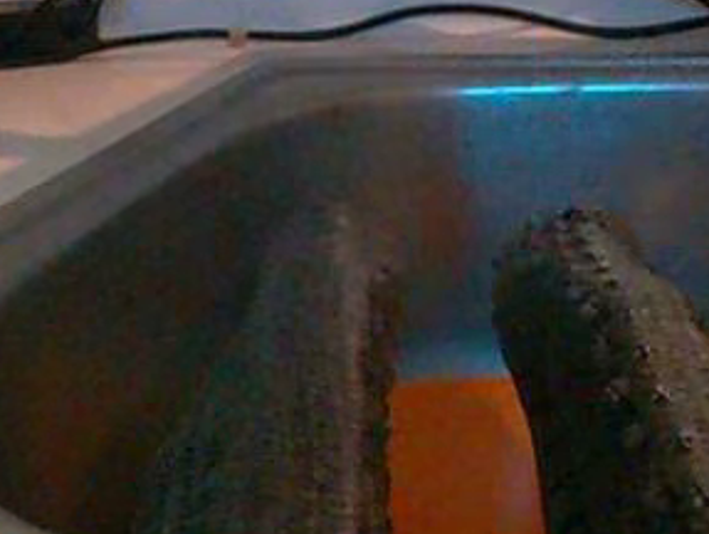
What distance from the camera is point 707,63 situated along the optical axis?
446 mm

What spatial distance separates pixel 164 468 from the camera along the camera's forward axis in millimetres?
70

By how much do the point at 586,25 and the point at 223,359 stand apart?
0.472m

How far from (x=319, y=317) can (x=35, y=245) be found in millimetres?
265

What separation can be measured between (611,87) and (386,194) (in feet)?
0.380

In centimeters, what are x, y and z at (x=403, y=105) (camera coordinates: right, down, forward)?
(2.3, -7.7, 47.1)

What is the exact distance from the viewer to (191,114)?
451 mm

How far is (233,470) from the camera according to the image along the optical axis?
6.5 cm

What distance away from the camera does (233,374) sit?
74 millimetres

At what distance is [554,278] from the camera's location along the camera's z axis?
0.089 m

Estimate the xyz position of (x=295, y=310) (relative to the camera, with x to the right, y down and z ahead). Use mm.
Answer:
(-5, 3, 78)

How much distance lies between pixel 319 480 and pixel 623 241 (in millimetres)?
42

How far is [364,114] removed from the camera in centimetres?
46.9

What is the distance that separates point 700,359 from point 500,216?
409 mm

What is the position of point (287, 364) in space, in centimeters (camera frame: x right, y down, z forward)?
(-0.5, 0.7, 7.2)

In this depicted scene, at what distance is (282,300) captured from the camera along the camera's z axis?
0.081 meters

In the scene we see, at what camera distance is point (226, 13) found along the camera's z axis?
58.6cm
